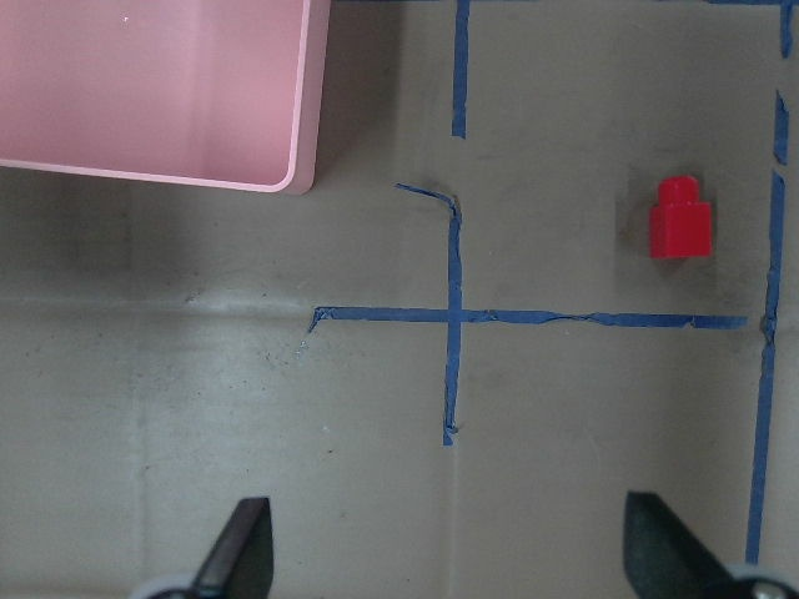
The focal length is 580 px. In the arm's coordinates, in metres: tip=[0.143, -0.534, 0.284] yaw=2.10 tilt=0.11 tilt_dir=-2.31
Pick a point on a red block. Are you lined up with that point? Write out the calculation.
Red block: at (681, 221)
Going straight down, the gripper lands at: (432, 373)
Gap right in the image ≈ 0.175 m
Gap up in the image ≈ 0.107 m
Image right, in the arm's axes = (cos(yaw), sin(yaw)) = (cos(2.10), sin(2.10)) = (-0.505, 0.863)
Image up, in the arm's axes = (-sin(yaw), cos(yaw)) = (-0.863, -0.505)
Move = gap right × image right + gap up × image up = 0.175 × (-0.505, 0.863) + 0.107 × (-0.863, -0.505) = (-0.181, 0.097) m
Goal = tip + move = (0.143, -0.534) + (-0.181, 0.097) = (-0.038, -0.437) m
Distance to move = √((-0.181)² + 0.097²) = 0.205 m
Lined up (within 0.02 m)? 0.205 ≥ 0.02, so no
